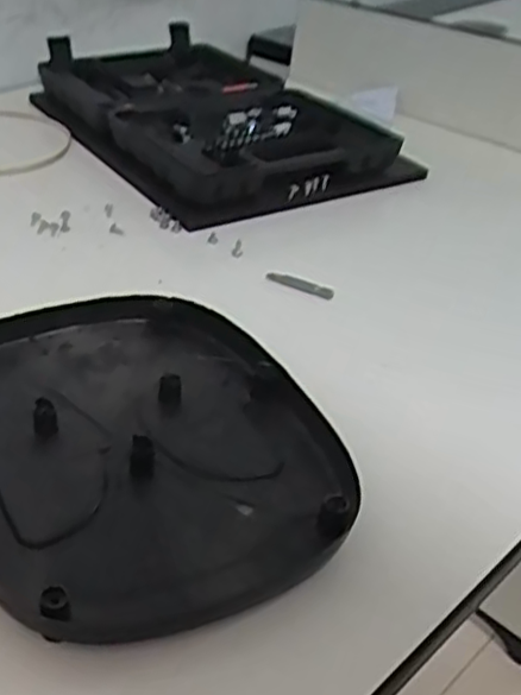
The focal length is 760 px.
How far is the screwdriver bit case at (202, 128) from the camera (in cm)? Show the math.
Edges: (30, 98), (425, 177)
True size ≈ 40.1 cm
Apparent size = √((425 − 30)² + (177 − 98)²) = 403 px
Distance from the camera = focal length × true size ÷ apparent size = 760 × 40.1 ÷ 403 = 75.6 cm
